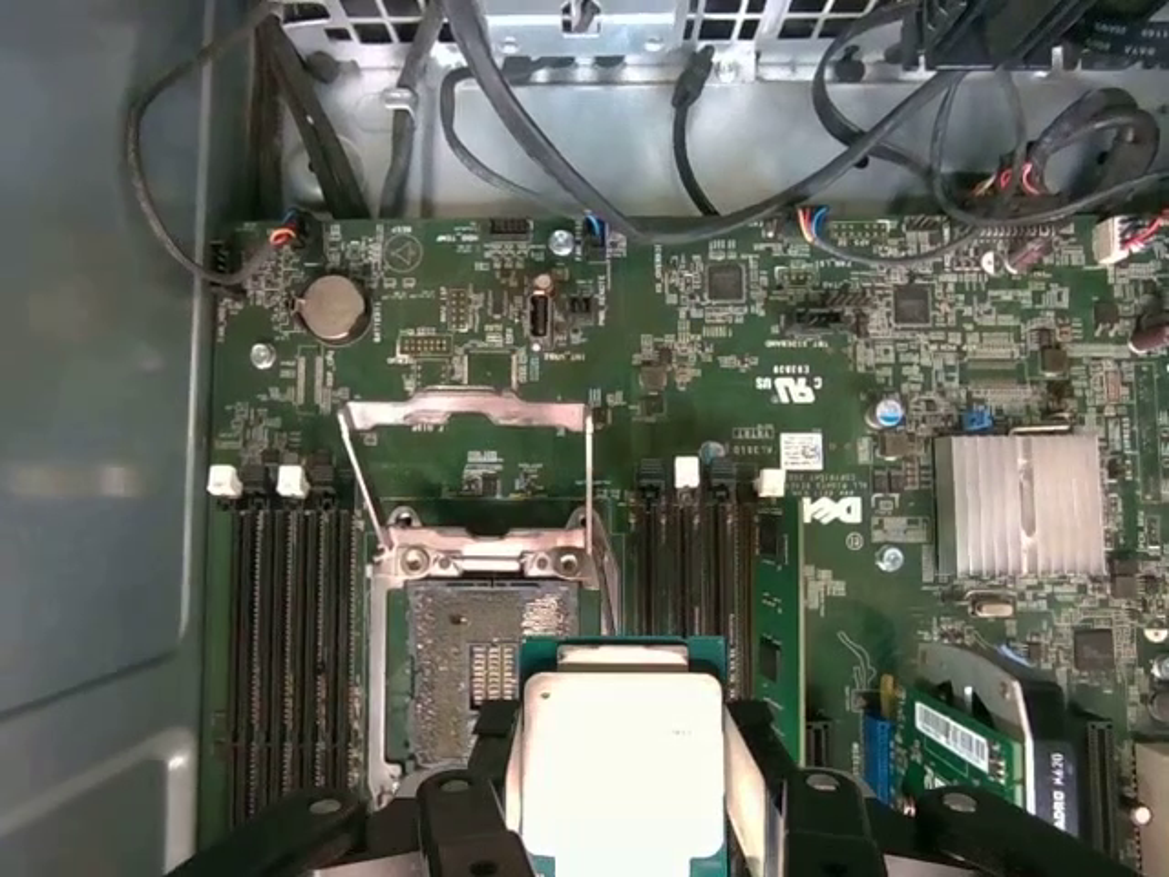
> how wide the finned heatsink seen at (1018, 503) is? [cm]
The real width of the finned heatsink seen at (1018, 503) is roughly 4.6 cm.
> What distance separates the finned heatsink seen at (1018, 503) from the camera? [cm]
The camera sees the finned heatsink seen at (1018, 503) at a depth of 21.0 cm.
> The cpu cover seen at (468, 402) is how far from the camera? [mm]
The camera sees the cpu cover seen at (468, 402) at a depth of 226 mm.
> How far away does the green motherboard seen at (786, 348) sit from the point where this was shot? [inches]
The green motherboard seen at (786, 348) sits 8.9 in from the camera.
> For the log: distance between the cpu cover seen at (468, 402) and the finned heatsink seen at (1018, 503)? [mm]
The distance of the cpu cover seen at (468, 402) from the finned heatsink seen at (1018, 503) is about 166 mm.
